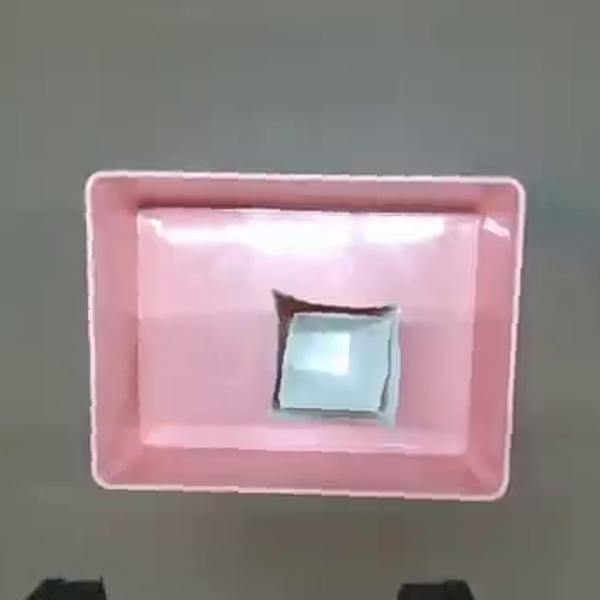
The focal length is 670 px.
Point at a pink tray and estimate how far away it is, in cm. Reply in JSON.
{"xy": [123, 334], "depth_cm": 56.4}
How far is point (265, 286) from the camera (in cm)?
59.1
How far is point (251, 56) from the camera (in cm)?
56.5
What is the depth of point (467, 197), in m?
0.53
